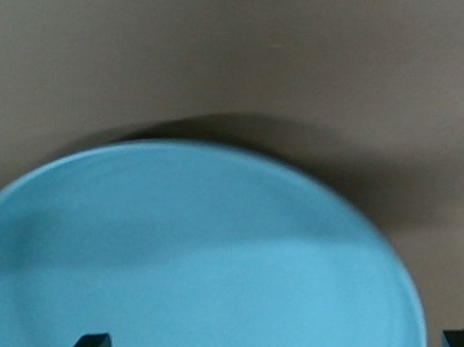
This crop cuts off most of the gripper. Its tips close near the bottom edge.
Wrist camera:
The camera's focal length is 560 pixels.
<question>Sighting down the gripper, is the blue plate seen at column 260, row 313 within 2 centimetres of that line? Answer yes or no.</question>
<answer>no</answer>
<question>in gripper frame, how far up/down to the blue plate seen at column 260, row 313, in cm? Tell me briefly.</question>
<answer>You'd move 3.0 centimetres down.</answer>
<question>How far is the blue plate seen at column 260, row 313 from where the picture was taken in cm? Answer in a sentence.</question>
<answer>The blue plate seen at column 260, row 313 sits about 25.1 centimetres away.</answer>
